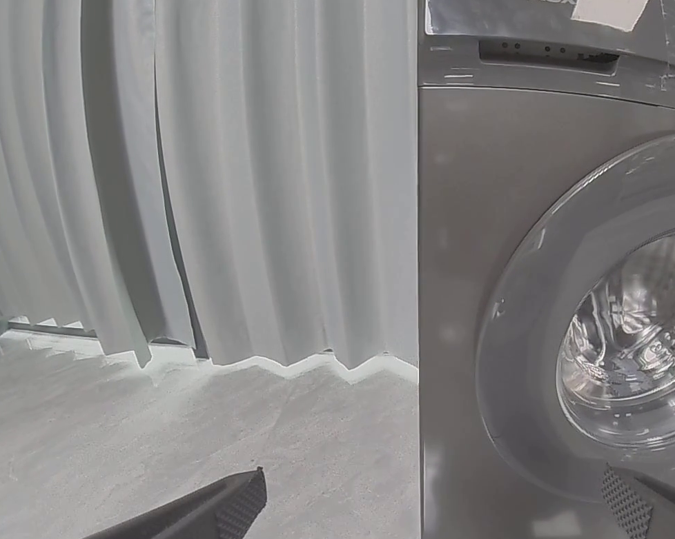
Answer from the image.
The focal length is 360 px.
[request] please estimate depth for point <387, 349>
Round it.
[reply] 107 centimeters
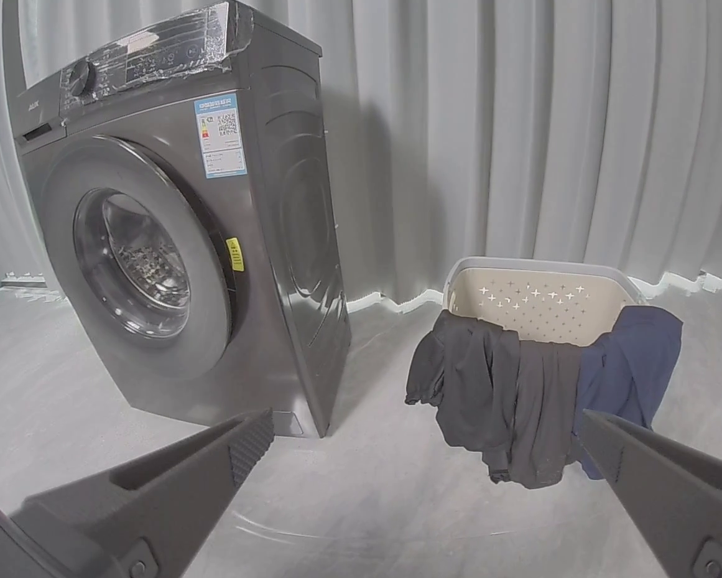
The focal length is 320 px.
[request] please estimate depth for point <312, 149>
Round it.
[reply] 66 centimeters
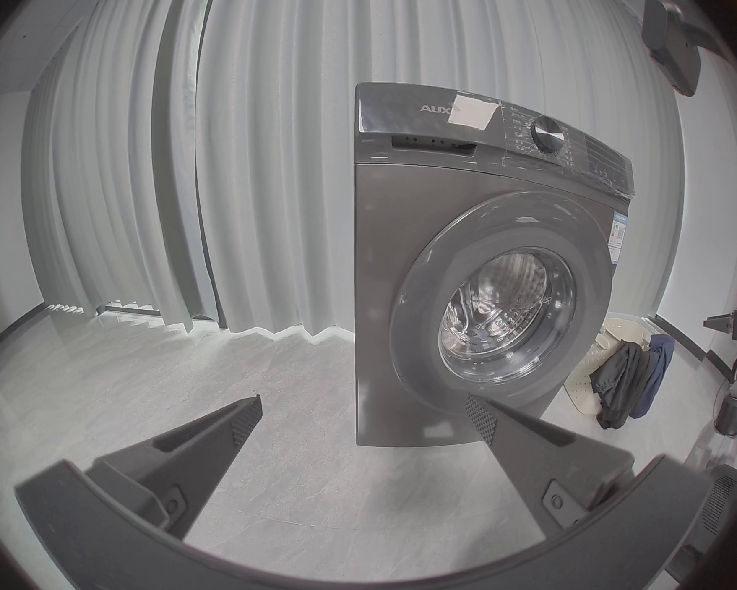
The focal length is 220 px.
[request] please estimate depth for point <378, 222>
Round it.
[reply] 31 centimeters
